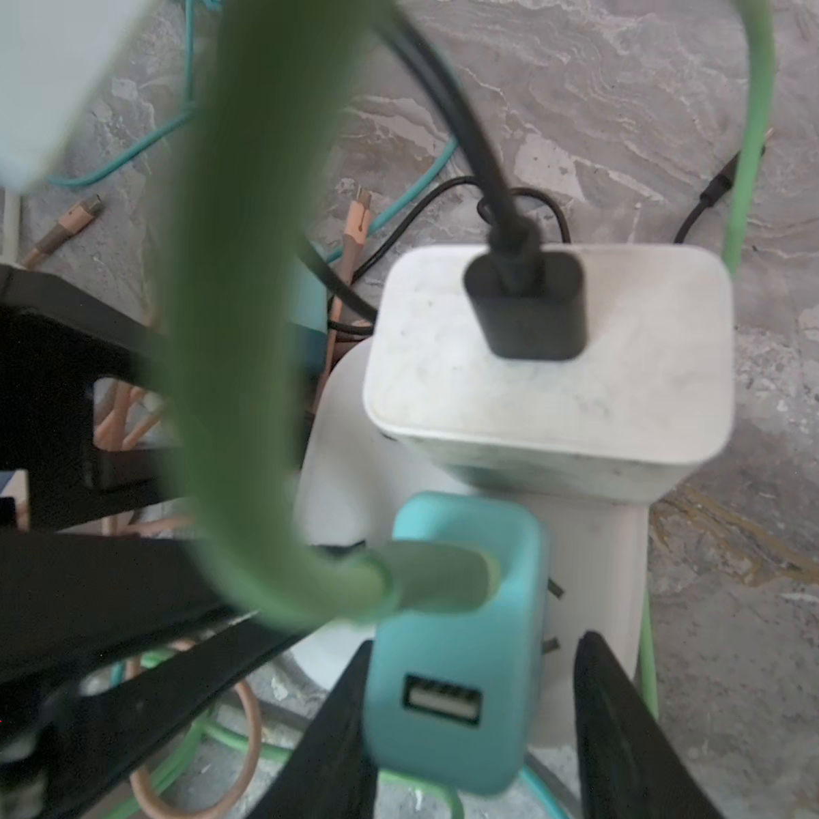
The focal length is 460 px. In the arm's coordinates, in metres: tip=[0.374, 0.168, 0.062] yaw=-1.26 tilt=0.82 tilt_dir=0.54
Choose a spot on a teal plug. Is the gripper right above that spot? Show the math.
Teal plug: pixel (421, 712)
Going straight down, the gripper lands at: (463, 661)
Offset right in the picture ≈ 0.003 m
Offset up in the picture ≈ -0.002 m
Picture right, in the arm's axes = (cos(yaw), sin(yaw)) = (cos(-1.26), sin(-1.26)) = (0.306, -0.952)
Picture up, in the arm's axes = (-sin(yaw), cos(yaw)) = (0.952, 0.306)
Move = offset right * picture right + offset up * picture up = 0.003 * (0.306, -0.952) + (-0.002) * (0.952, 0.306) = (-0.001, -0.003) m
Target = tip + move = (0.374, 0.168) + (-0.001, -0.003) = (0.373, 0.165) m
Length of the move = sqrt((-0.001)^2 + (-0.003)^2) = 0.003 m
Lined up (within 0.02 m)? 0.003 < 0.02, so yes
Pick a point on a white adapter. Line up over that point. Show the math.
White adapter: pixel (603, 424)
Going straight down, the gripper lands at: (463, 661)
Offset right in the picture ≈ 0.030 m
Offset up in the picture ≈ 0.035 m
Picture right, in the arm's axes = (cos(yaw), sin(yaw)) = (cos(-1.26), sin(-1.26)) = (0.306, -0.952)
Picture up, in the arm's axes = (-sin(yaw), cos(yaw)) = (0.952, 0.306)
Move = offset right * picture right + offset up * picture up = 0.030 * (0.306, -0.952) + 0.035 * (0.952, 0.306) = (0.043, -0.018) m
Target = tip + move = (0.374, 0.168) + (0.043, -0.018) = (0.417, 0.150) m
Length of the move = sqrt(0.043^2 + (-0.018)^2) = 0.047 m
Lined up before moving (within 0.02 m)? 0.047 >= 0.02, so no
